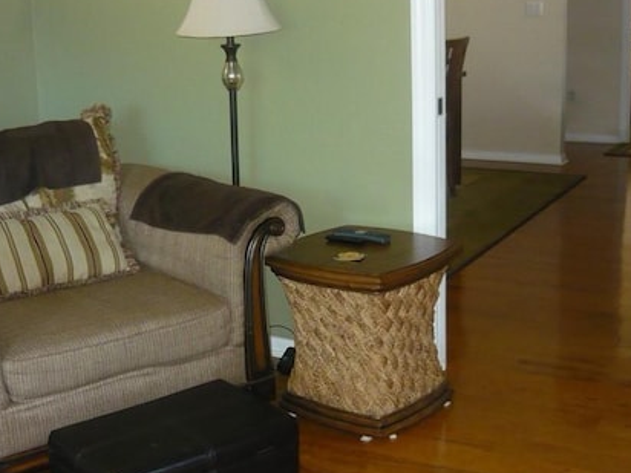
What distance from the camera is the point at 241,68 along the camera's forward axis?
365cm

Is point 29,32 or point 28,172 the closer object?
point 28,172

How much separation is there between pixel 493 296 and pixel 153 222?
1.73 m

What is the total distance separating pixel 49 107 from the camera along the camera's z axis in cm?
414

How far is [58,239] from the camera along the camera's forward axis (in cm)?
321

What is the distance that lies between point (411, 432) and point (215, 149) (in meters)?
1.29

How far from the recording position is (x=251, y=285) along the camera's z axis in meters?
3.10

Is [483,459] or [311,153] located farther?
[311,153]

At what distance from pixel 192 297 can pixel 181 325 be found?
132 millimetres

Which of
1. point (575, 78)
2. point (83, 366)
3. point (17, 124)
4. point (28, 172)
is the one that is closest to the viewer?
point (83, 366)

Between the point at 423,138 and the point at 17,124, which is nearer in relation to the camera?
the point at 423,138

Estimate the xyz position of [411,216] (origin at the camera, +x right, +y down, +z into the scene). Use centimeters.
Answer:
(31, -7, 347)

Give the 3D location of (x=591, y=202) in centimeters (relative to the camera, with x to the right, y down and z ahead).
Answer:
(161, -20, 617)

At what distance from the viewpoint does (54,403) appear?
9.11 ft

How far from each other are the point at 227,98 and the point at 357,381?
121cm

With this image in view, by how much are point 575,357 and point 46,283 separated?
1860mm

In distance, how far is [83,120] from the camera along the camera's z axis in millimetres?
3494

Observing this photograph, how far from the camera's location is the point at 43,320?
2.88m

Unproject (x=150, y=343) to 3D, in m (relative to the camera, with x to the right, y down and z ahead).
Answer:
(-0.46, 0.30, 2.92)

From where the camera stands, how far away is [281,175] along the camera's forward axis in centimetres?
370

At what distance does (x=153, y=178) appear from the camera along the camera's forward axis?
348 cm

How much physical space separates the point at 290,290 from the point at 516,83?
14.8 feet

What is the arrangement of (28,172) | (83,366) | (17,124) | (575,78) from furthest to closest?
(575,78), (17,124), (28,172), (83,366)
